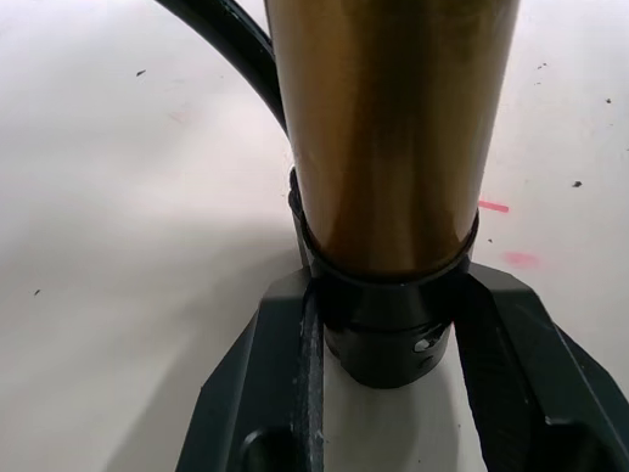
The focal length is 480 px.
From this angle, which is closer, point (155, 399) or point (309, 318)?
point (309, 318)

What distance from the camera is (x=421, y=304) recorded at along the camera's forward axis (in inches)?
3.07

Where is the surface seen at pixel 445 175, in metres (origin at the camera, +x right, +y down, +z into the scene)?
(0.017, -0.008, 0.061)

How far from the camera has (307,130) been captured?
6.3 centimetres

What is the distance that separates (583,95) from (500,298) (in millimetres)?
116

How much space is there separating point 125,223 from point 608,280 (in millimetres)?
121

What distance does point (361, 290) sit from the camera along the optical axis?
0.07 meters

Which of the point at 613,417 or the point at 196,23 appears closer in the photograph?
the point at 613,417

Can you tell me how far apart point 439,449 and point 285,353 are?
0.04 meters

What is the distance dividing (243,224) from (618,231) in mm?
96

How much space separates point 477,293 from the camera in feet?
0.26

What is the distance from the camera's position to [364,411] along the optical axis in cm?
9.6

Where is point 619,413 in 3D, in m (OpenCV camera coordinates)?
(0.039, 0.023, 0.059)

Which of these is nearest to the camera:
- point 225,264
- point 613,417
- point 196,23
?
point 613,417

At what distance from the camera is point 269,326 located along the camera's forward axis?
0.230 feet

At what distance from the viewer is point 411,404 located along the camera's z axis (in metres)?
0.10

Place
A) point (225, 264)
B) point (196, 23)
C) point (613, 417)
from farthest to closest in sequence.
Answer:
1. point (225, 264)
2. point (196, 23)
3. point (613, 417)

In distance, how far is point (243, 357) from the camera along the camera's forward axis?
0.220ft

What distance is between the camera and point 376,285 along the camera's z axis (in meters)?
0.07

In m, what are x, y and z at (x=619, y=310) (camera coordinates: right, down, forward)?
(0.069, 0.017, 0.104)

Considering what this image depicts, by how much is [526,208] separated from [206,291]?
0.08m

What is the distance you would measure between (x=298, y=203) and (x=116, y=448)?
58 mm

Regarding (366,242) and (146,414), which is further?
(146,414)
